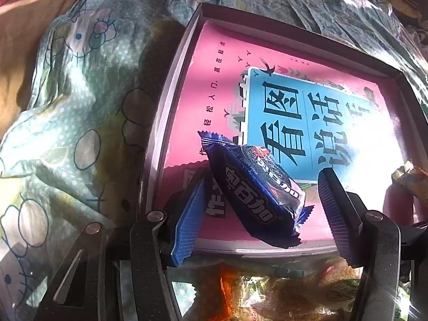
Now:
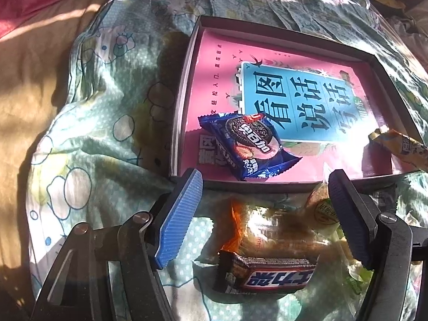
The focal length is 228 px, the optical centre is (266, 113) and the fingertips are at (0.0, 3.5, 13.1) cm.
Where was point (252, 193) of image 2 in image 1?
[248, 259]
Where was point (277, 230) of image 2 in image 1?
[277, 307]
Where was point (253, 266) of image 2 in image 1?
out of view
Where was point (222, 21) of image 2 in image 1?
[229, 12]
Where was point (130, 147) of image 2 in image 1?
[92, 181]
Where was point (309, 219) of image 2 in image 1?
[319, 296]
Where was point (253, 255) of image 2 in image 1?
out of view
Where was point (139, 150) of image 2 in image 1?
[101, 187]
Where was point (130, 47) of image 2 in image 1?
[109, 37]
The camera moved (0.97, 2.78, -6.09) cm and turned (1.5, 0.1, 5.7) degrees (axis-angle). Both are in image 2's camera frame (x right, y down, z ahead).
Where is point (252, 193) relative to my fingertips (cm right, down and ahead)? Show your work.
Match in image 1: (248, 259)
Lens distortion: too large to triangulate
Estimated depth ≈ 18.0 cm
Right of the camera ≈ -1.2 cm
Down from the camera ≈ 6.6 cm
From the fingertips = (right, down, depth) - fingertips = (-1.2, 6.6, 18.0) - (0.0, 3.5, 13.1) = (-1.2, 3.1, 4.9) cm
Between the fingers? no
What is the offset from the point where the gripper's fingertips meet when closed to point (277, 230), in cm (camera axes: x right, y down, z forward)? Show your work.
Match in image 1: (277, 307)
Lens distortion: too large to triangulate
Estimated depth ≈ 15.7 cm
Right of the camera ≈ 0.8 cm
Down from the camera ≈ 8.9 cm
From the fingertips = (right, down, depth) - fingertips = (0.8, 8.9, 15.7) - (0.0, 3.5, 13.1) = (0.8, 5.4, 2.6) cm
Between the fingers? no
